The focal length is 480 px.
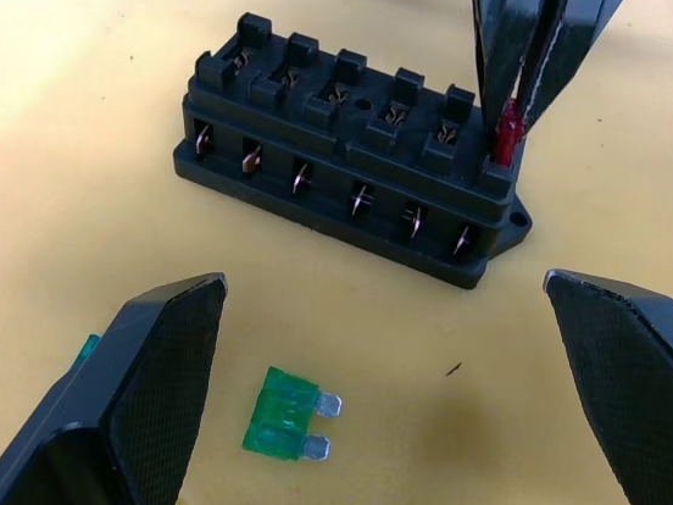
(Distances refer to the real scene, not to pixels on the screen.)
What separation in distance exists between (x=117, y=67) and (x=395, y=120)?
10.7 cm

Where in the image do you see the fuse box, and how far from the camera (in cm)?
(346, 175), 13.0 cm

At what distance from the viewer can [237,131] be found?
0.13 metres

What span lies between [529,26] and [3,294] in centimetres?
14.0

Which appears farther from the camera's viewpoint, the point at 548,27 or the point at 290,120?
the point at 290,120

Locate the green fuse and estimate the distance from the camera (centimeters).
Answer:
[285, 414], 10.7 centimeters

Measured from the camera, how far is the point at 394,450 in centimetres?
10.8

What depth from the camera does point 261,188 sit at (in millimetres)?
140

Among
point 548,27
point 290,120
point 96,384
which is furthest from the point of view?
point 290,120

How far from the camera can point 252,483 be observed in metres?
0.10

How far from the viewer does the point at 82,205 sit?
140 mm

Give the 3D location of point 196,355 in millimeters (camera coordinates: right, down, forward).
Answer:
(-25, 18, 87)

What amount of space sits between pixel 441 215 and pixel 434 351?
3.5cm

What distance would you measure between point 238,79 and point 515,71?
7.5 cm

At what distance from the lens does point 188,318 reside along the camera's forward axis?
83mm

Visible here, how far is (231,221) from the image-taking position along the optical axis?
0.473 feet

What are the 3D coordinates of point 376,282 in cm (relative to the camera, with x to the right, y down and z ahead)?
(1.1, 0.8, 13.6)

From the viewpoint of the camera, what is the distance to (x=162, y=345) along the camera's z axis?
0.236 feet

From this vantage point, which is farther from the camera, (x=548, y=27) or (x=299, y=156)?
(x=299, y=156)
